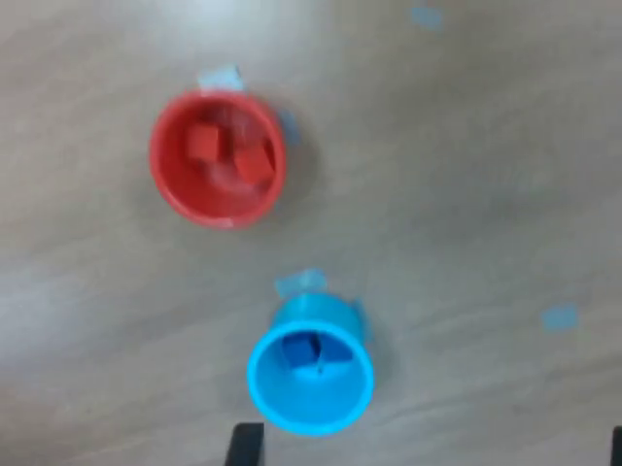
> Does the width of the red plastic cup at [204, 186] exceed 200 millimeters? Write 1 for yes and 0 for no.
0
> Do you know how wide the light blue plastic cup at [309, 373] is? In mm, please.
97 millimeters
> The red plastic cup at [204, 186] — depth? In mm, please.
471 millimeters
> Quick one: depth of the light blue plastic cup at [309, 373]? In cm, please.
54.2 centimeters
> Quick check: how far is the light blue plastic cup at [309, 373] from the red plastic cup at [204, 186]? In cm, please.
19.8 centimeters
